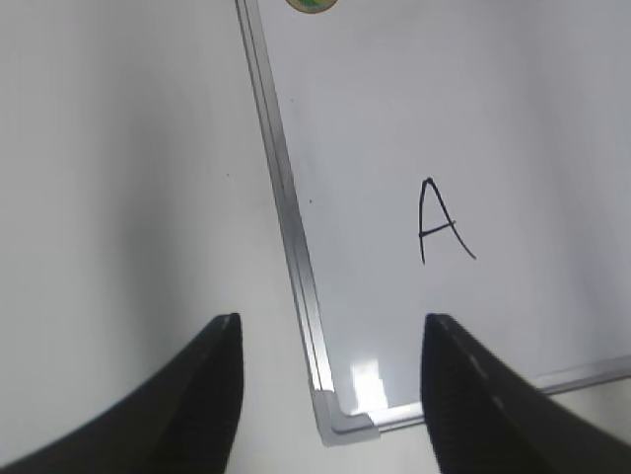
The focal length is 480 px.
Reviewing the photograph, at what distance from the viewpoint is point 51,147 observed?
418 mm

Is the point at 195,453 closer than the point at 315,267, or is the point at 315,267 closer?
the point at 195,453

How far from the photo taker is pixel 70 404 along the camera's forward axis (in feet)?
1.305

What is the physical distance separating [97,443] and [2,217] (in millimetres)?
414

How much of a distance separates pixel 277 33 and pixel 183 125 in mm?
118

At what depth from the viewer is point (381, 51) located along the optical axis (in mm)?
439

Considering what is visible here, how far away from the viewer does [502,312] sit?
1.382 feet

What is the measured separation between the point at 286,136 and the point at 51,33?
22.4 cm

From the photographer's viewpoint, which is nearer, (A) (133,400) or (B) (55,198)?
(A) (133,400)

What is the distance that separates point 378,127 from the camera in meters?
0.432

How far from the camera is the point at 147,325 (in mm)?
408

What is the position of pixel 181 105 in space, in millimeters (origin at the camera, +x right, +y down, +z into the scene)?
(-118, -102, 429)

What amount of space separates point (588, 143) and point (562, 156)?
2.7 centimetres

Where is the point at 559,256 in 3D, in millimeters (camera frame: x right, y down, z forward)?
(214, 31, 429)

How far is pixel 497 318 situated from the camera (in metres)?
0.421

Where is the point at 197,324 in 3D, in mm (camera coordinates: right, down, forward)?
(-100, 87, 411)

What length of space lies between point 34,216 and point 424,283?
0.336 meters

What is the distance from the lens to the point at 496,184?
0.433m

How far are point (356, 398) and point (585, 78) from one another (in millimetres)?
352

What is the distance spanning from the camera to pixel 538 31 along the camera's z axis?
450mm
